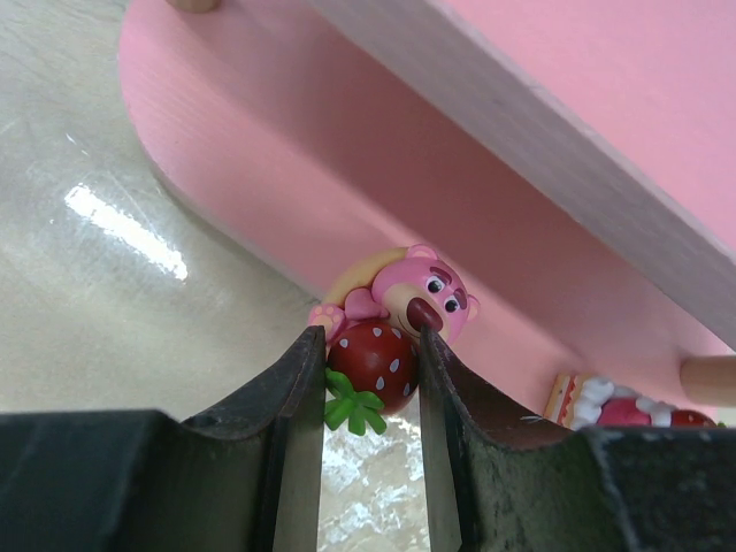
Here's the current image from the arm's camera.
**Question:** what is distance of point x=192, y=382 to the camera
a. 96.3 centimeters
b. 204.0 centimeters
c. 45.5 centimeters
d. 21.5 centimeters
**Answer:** d

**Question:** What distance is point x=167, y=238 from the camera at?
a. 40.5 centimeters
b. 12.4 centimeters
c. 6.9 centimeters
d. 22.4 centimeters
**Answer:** d

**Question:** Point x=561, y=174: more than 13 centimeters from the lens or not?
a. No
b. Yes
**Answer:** a

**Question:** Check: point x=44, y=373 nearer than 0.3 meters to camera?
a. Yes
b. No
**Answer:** a

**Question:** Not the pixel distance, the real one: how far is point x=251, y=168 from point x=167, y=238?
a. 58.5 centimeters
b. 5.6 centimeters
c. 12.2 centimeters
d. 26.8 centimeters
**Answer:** b

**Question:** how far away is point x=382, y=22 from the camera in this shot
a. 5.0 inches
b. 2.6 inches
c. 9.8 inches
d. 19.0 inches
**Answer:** b

